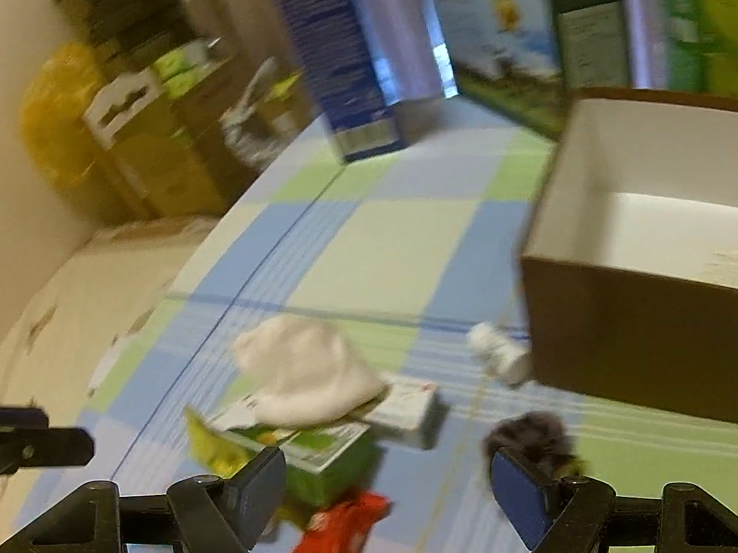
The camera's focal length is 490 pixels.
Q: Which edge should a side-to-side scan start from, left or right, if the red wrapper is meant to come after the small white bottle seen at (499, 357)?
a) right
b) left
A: a
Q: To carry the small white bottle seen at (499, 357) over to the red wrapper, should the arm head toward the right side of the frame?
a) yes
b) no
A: b
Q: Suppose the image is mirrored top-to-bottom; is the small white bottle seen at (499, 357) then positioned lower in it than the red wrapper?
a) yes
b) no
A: a
